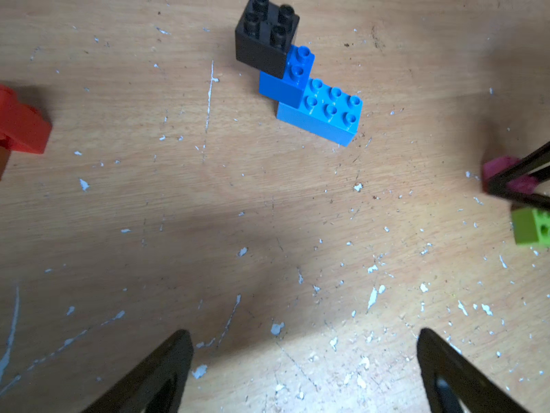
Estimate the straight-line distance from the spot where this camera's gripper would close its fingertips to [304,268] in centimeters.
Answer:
7.1

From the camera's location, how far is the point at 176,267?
0.154 m

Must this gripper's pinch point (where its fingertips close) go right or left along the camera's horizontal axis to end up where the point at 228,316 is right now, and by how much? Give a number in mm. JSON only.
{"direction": "left", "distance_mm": 39}

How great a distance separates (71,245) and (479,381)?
0.663ft

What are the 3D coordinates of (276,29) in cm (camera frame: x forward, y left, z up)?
(13.5, -0.2, 9.5)

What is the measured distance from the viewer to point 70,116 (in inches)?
6.63

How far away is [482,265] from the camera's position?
0.182 m

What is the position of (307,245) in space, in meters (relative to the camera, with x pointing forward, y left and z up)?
(0.168, -0.025, -0.027)

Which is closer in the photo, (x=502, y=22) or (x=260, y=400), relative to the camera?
(x=260, y=400)

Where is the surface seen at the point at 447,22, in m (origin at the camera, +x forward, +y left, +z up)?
(0.246, -0.197, 0.196)

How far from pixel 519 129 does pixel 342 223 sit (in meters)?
0.237

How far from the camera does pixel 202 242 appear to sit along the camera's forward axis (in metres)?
0.160

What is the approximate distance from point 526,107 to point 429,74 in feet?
0.421

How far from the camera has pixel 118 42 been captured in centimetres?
18.5

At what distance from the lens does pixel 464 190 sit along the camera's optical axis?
19.7 cm

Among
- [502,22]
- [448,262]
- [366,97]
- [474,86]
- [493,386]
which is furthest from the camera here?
[502,22]

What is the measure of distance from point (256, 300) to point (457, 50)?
0.319 metres

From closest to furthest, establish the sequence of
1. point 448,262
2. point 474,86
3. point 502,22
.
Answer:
1. point 448,262
2. point 474,86
3. point 502,22

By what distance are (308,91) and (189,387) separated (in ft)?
0.653

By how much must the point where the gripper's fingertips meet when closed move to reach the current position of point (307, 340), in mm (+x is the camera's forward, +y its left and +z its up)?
(59, -12, -33)

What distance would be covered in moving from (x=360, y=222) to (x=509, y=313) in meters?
0.150

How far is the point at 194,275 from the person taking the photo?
0.154m

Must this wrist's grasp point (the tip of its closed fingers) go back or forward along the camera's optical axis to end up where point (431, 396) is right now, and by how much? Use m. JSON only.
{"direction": "back", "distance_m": 0.017}

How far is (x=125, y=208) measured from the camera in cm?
15.9

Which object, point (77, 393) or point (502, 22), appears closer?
point (77, 393)

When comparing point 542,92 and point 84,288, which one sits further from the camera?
point 542,92

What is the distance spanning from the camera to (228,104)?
0.610 feet
